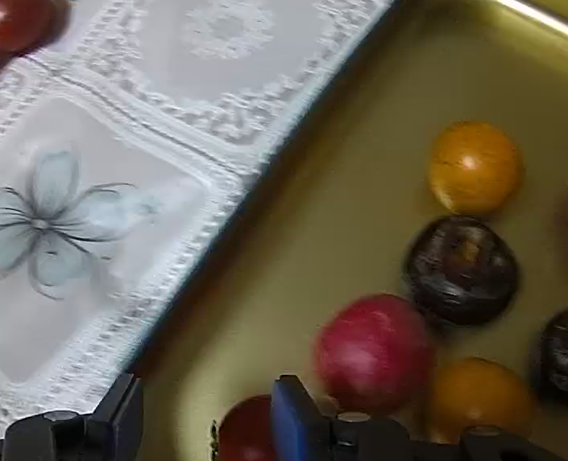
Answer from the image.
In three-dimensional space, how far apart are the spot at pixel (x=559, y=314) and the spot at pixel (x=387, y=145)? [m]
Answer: 0.100 meters
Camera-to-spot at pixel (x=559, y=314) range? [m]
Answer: 0.207 meters
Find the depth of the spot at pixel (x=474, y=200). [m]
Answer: 0.218 meters
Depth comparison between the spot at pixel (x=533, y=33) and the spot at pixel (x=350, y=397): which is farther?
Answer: the spot at pixel (x=533, y=33)
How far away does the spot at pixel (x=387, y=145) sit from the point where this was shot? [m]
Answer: 0.253 meters
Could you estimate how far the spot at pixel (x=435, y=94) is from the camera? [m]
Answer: 0.264 meters
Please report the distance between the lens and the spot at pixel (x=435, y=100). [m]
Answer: 0.263 meters
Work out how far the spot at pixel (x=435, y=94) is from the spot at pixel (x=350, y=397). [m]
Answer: 0.148 meters
